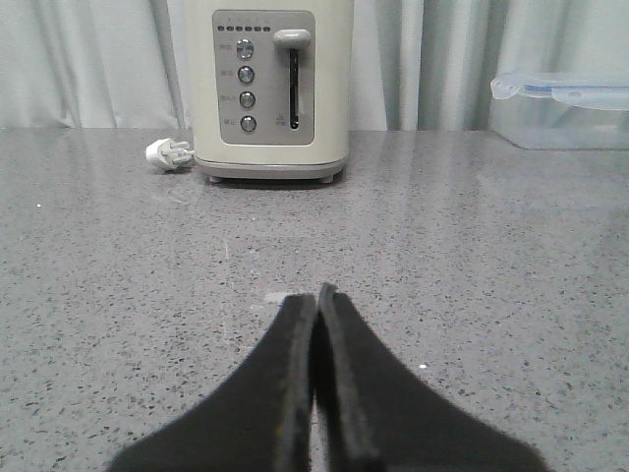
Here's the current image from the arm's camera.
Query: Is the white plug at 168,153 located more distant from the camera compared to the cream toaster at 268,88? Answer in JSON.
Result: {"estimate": true}
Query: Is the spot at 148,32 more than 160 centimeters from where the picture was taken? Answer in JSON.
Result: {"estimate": false}
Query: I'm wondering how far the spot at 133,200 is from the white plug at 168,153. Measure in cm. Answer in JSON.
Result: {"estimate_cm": 7}
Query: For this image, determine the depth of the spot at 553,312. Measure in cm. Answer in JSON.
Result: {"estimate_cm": 27}
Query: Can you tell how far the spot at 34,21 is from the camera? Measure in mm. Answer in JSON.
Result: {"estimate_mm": 631}
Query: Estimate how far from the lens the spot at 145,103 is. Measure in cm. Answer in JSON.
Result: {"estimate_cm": 67}
